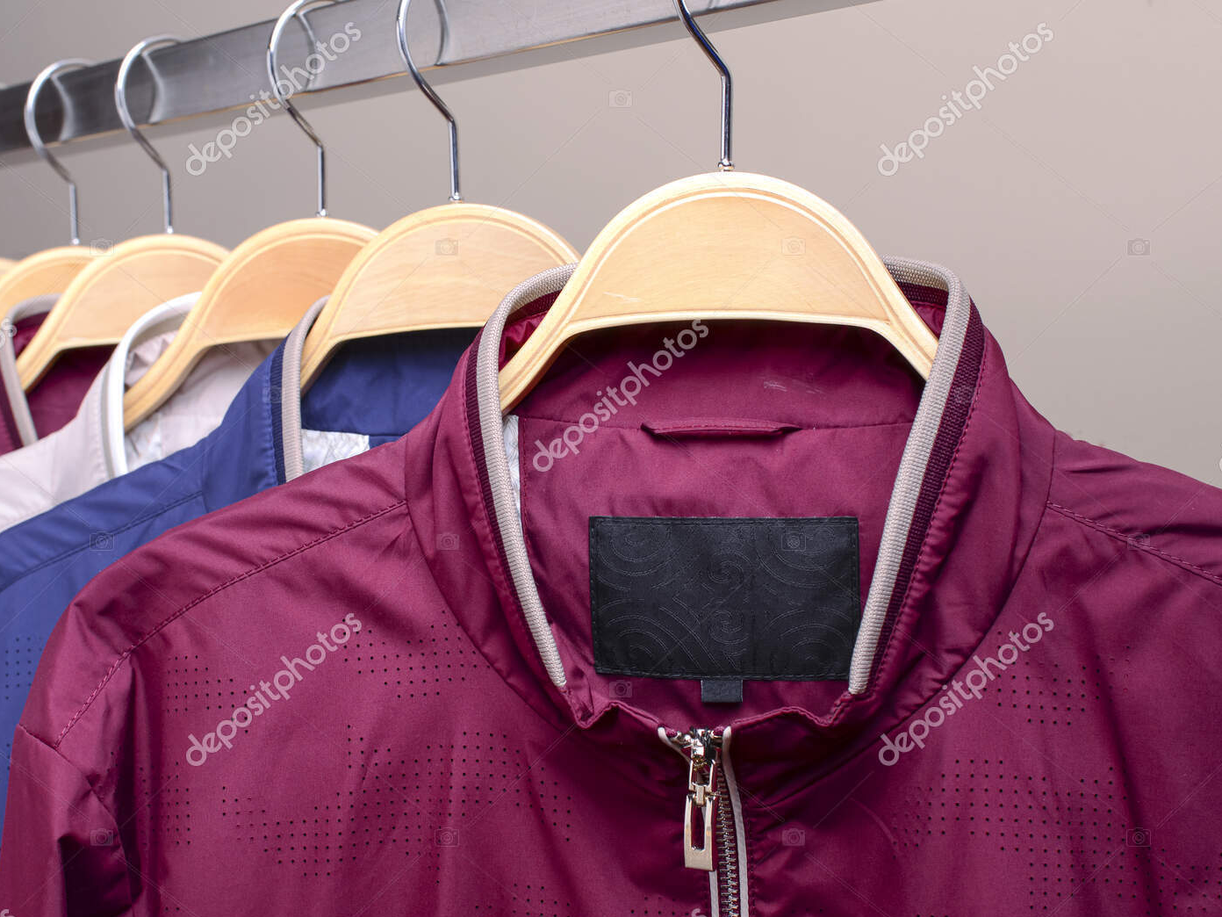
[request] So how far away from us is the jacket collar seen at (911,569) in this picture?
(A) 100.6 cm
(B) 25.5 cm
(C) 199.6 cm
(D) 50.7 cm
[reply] D
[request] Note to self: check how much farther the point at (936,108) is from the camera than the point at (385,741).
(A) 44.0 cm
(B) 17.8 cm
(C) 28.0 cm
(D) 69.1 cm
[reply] A
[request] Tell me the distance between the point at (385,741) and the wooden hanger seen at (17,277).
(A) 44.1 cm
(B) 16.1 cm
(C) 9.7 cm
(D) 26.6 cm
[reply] A
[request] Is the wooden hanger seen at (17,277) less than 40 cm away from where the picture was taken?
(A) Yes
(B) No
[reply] B
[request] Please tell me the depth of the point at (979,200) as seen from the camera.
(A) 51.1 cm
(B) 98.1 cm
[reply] B
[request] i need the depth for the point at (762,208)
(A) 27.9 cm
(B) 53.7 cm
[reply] B
